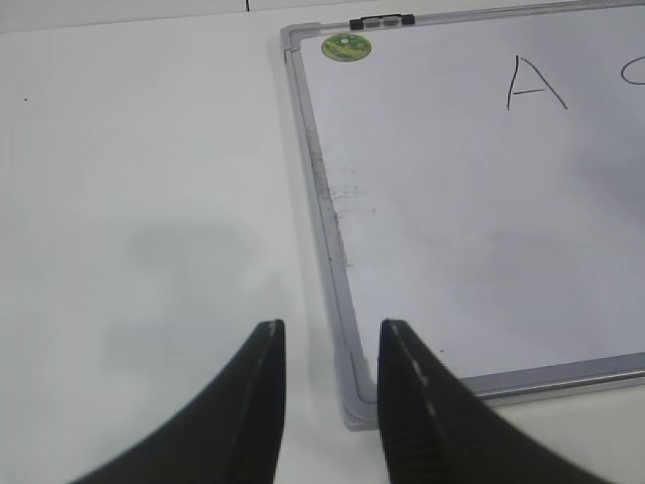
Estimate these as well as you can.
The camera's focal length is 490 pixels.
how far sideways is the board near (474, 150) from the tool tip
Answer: 131 millimetres right
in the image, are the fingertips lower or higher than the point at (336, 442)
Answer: higher
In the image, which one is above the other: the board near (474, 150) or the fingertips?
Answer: the board near (474, 150)
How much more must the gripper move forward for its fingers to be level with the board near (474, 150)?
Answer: 337 millimetres
